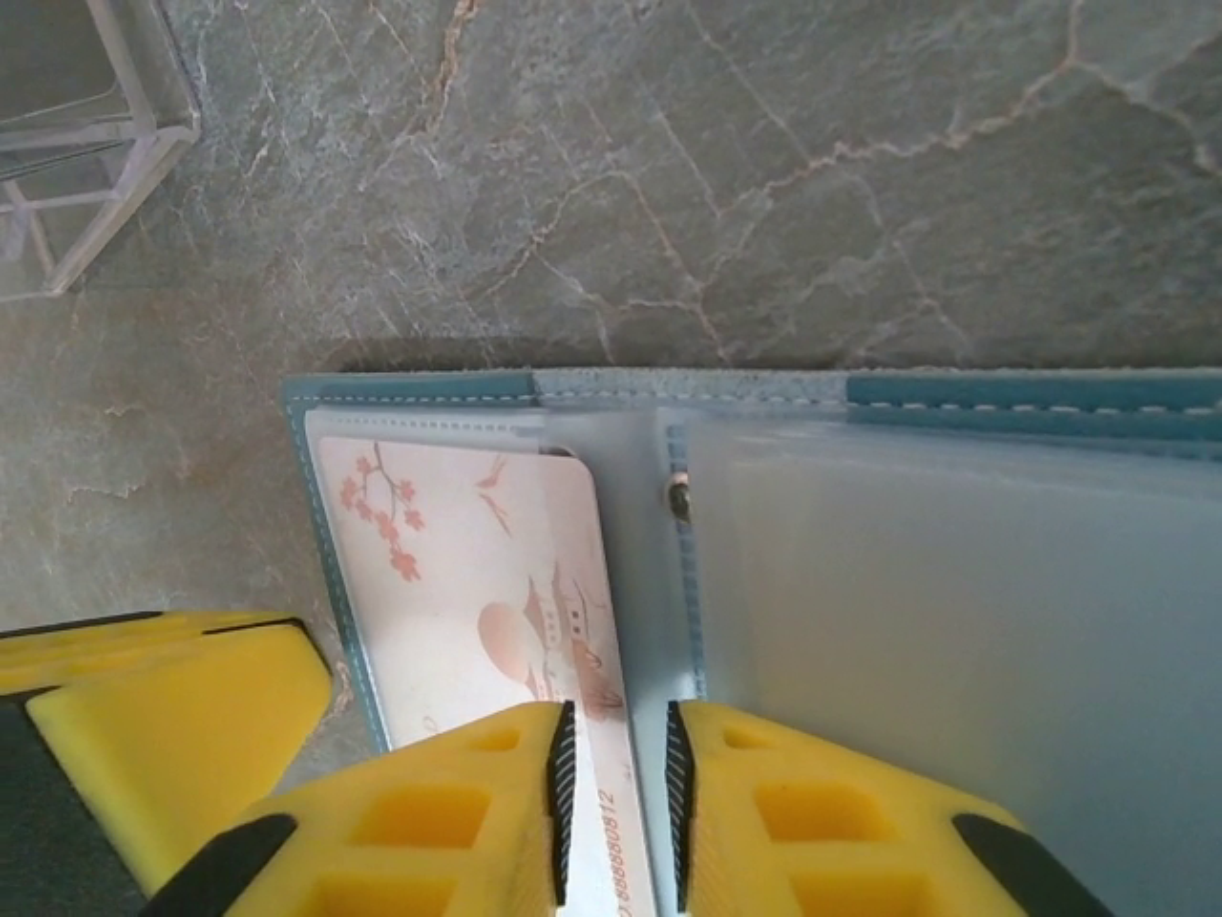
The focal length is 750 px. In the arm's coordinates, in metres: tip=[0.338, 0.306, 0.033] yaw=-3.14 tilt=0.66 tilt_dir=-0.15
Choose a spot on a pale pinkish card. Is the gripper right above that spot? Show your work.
Pale pinkish card: pixel (468, 549)
Spot straight below the gripper: (633, 722)
Gap right in the image ≈ -0.026 m
Gap up in the image ≈ 0.017 m
Image right, in the arm's axes = (cos(yaw), sin(yaw)) = (cos(-3.14), sin(-3.14)) = (-1.000, -0.002)
Image up, in the arm's axes = (-sin(yaw), cos(yaw)) = (0.002, -1.000)
Move = gap right * image right + gap up * image up = -0.026 * (-1.000, -0.002) + 0.017 * (0.002, -1.000) = (0.026, -0.017) m
New position = tip + move = (0.338, 0.306) + (0.026, -0.017) = (0.364, 0.289) m
Length of the move = sqrt(0.026^2 + (-0.017)^2) = 0.031 m
Lined up (within 0.02 m)? 0.031 >= 0.02, so no
